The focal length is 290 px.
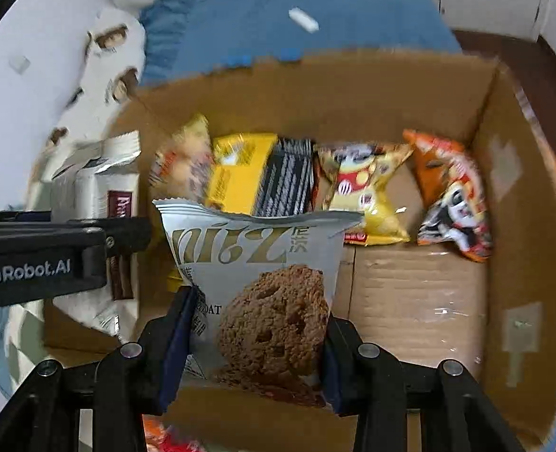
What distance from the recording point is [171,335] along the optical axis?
0.268 ft

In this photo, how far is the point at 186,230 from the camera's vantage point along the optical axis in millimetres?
115

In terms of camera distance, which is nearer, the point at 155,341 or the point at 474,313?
the point at 155,341

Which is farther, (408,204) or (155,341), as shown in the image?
(408,204)

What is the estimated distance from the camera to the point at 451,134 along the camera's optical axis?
228mm

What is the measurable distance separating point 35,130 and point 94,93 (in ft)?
0.95

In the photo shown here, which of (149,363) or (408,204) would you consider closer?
(149,363)

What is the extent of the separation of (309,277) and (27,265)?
0.09 m

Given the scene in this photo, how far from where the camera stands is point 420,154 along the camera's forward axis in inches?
8.51

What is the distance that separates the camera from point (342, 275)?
231 mm

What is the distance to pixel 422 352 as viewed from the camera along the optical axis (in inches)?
7.53

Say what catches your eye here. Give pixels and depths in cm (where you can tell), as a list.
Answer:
- yellow bag [364, 186]: 20.6 cm
- open cardboard box [531, 256]
- orange bag [449, 200]: 18.8 cm
- silver bread pack [250, 276]: 9.9 cm
- black pack [289, 180]: 23.7 cm
- yellow pack [236, 171]: 24.6 cm

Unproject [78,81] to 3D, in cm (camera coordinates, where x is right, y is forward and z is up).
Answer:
(-89.5, 98.6, 66.0)

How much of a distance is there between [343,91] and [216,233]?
0.17 metres

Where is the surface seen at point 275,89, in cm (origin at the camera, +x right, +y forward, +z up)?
(0.0, 22.0, 11.0)

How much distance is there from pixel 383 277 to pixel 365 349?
0.511 ft

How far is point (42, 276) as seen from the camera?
0.210 ft

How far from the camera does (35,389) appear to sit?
46 mm
